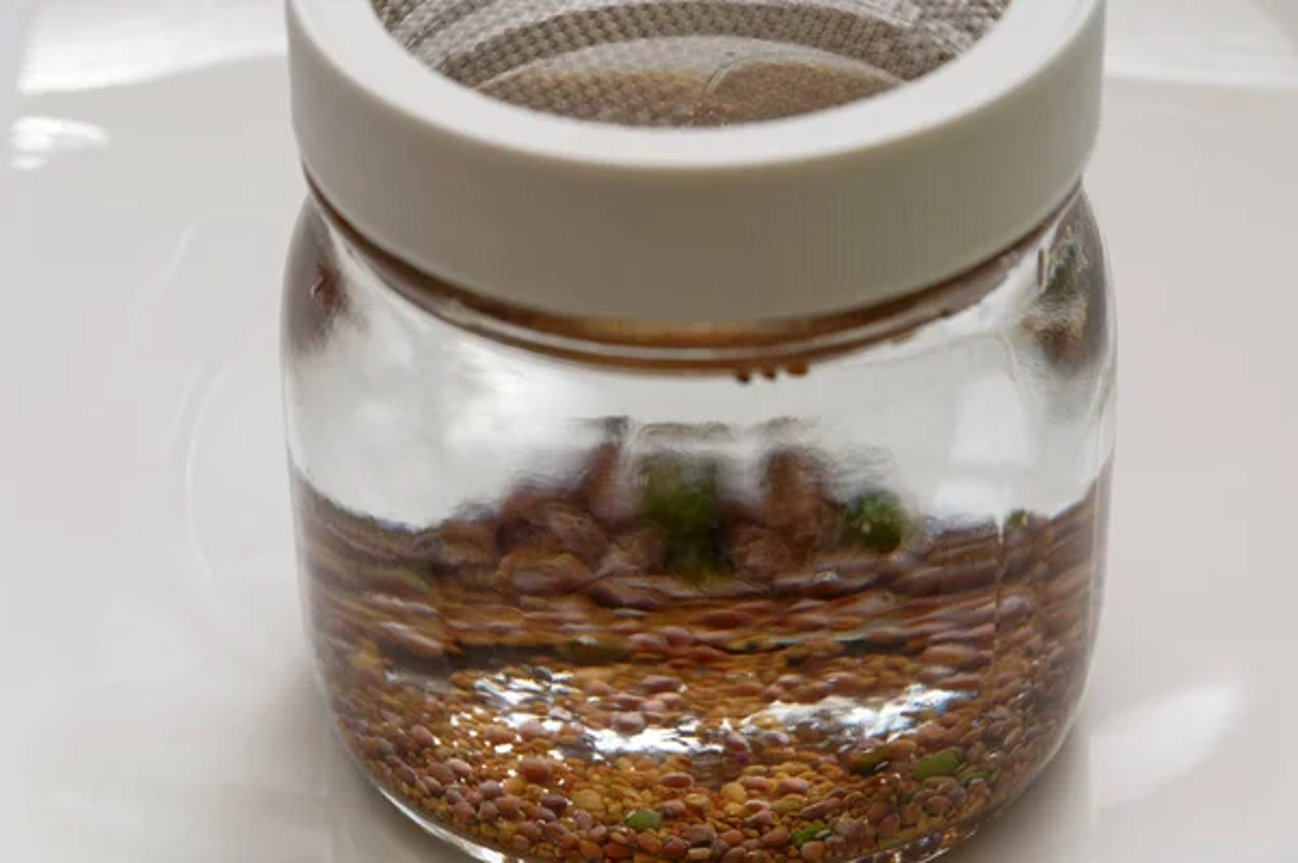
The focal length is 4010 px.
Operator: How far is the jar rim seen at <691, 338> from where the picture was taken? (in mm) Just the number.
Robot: 440
